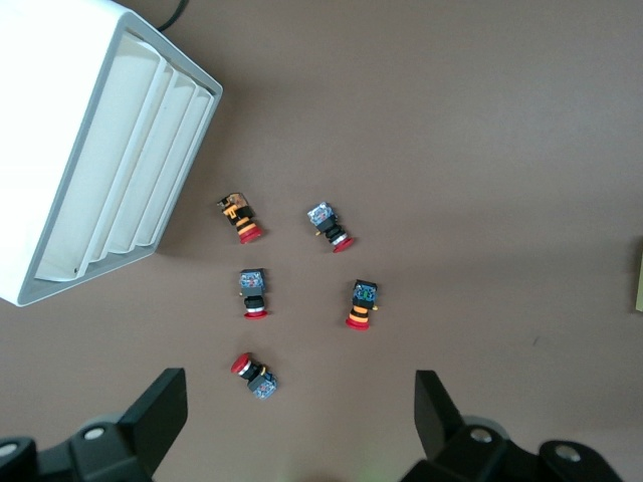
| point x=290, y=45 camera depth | 58.0 centimeters |
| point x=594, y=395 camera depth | 66.2 centimeters |
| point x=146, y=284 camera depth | 64.7 centimeters |
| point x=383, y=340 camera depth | 65.3 centimeters |
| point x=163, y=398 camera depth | 13.0 centimeters |
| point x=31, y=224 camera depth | 33.5 centimeters |
